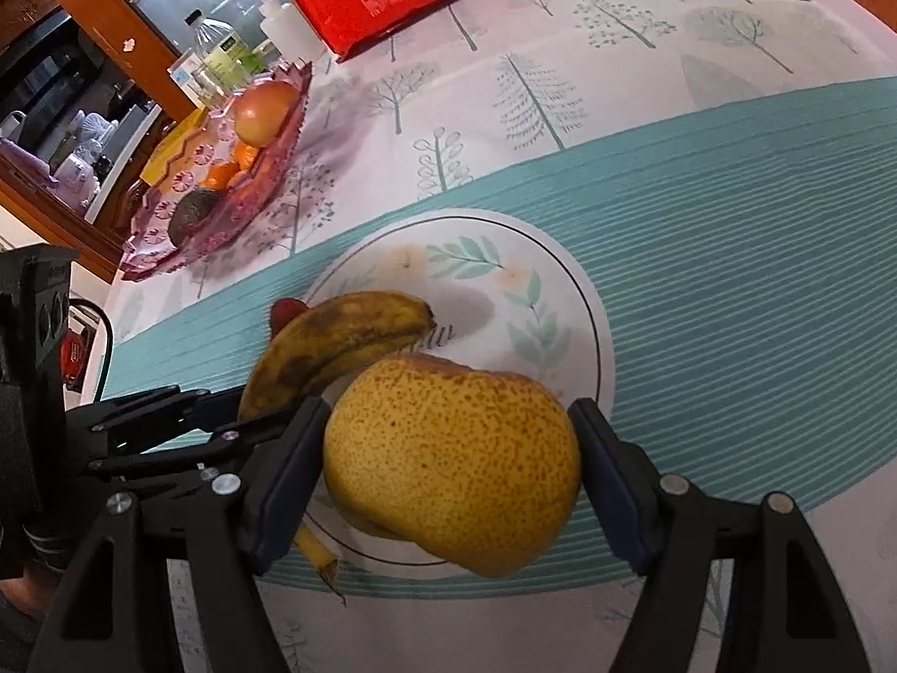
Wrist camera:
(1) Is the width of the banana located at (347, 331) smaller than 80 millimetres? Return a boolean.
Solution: True
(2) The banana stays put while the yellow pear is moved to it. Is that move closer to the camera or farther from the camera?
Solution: farther
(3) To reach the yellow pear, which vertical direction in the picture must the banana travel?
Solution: down
